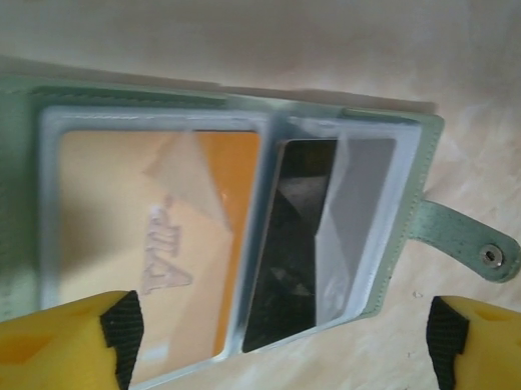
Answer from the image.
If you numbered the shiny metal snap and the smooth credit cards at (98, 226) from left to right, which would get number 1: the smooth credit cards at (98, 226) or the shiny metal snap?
the smooth credit cards

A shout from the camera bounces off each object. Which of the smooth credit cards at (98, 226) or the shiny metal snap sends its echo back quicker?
the smooth credit cards

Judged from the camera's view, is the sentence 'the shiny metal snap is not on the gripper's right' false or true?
false

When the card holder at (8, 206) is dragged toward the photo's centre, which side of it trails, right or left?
left

